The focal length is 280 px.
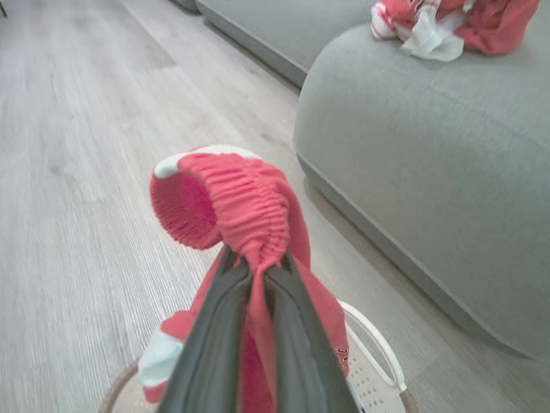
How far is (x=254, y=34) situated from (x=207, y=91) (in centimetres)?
30.1

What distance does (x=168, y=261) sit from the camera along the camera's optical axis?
1.797ft

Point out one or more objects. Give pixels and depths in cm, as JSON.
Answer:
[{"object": "red shorts", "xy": [243, 195], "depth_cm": 9.5}]

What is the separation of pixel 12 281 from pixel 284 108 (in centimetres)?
83.5

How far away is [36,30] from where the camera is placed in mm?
1290

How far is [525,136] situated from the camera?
311 millimetres

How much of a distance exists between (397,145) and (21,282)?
2.270 ft

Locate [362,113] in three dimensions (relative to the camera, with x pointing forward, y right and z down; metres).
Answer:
(0.430, 0.135, -0.143)

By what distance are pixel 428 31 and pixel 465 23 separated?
56 millimetres

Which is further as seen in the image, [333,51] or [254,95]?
[254,95]

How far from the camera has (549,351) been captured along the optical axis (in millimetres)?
355

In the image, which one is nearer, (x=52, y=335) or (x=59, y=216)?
(x=52, y=335)

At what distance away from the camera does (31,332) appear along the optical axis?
442mm

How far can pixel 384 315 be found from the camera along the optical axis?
51.5 cm

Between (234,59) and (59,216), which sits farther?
(234,59)

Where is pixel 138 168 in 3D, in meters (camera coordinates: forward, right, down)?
(0.708, -0.354, -0.098)

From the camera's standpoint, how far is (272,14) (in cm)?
91.4

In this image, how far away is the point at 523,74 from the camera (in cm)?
35.2
